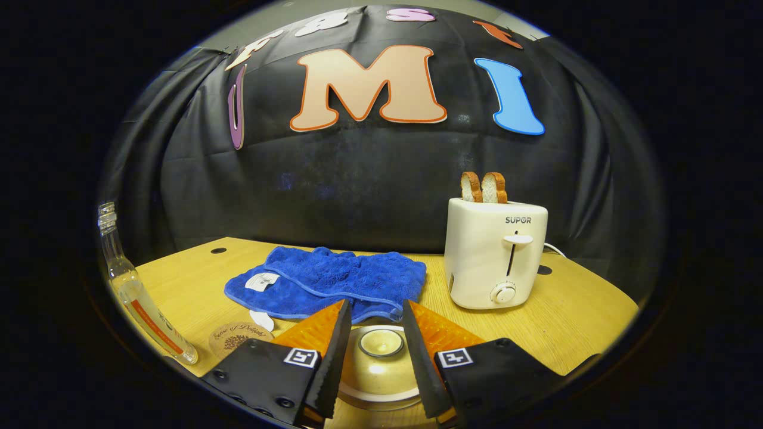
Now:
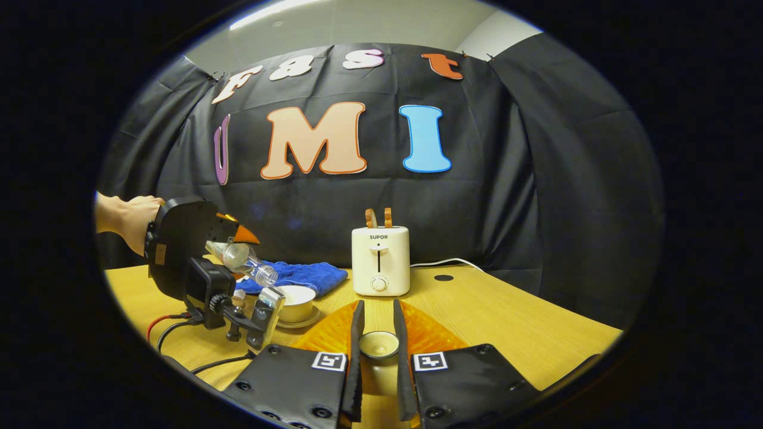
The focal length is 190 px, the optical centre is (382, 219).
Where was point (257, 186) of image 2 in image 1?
[284, 145]
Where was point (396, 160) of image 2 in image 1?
[483, 113]
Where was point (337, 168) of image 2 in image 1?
[406, 115]
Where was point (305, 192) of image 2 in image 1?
[358, 148]
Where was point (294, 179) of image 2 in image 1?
[340, 130]
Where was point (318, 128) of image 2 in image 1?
[372, 68]
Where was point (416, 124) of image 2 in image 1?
[498, 78]
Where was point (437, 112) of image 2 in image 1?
[516, 71]
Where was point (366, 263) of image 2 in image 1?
[490, 261]
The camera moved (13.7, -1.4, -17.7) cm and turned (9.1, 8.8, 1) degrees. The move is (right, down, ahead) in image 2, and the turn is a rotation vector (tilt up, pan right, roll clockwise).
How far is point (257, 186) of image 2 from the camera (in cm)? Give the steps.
In image 1: (284, 145)
Lens distortion: too large to triangulate
Depth by eye ≈ 57.4 cm
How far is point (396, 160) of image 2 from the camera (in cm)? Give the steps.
In image 1: (483, 113)
Lens distortion: too large to triangulate
Depth by eye ≈ 60.3 cm
